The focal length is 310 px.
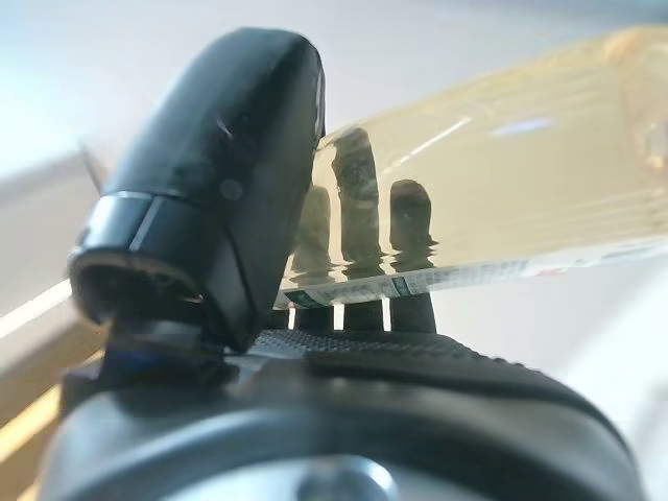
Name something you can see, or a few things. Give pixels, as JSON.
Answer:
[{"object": "bottle", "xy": [501, 187]}]

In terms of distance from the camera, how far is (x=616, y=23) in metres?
0.166

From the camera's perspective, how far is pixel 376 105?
263 millimetres

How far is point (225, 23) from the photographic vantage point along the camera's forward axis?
0.967ft

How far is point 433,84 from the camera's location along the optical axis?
9.11 inches
